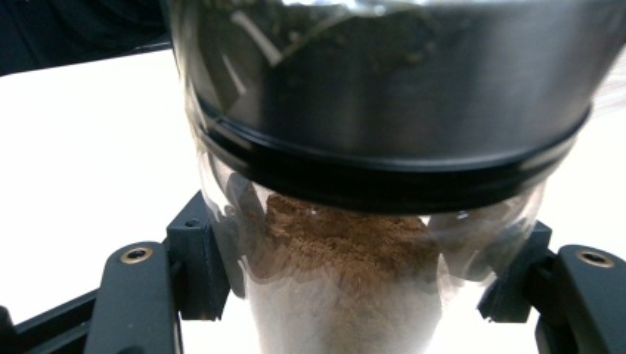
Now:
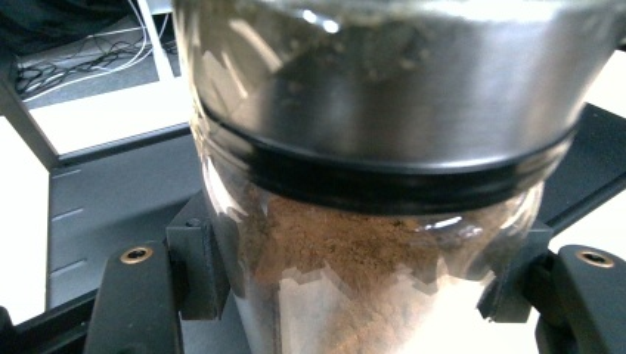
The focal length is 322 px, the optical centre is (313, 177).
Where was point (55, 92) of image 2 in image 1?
hidden
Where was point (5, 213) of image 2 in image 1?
[156, 78]
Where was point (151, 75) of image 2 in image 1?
hidden
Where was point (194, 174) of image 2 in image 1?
hidden
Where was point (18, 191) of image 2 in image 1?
[158, 72]
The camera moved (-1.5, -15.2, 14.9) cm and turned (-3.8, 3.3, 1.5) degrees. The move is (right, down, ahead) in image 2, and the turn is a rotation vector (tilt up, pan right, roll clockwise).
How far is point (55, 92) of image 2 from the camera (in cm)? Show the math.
Same point in image 1: hidden, so can't triangulate
Estimated depth: about 152.1 cm
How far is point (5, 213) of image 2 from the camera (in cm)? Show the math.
Same point in image 1: (156, 78)
Lens distortion: small
Without the rotation = (156, 78) rotated by (3.8, -3.3, -1.5) degrees = (125, 55)
Parallax in y = 55 - 213 = -158 px
Pixels from centre = 55 - 177 = -122 px
Depth = (focal length * move down - pixels from centre * move ahead) / parallax = (322 * (-15.2) - (-122) * 14.9) / (-158) = (-4894.4 - (-1817.8)) / (-158) = -3076.6 / (-158) = 19.5 cm
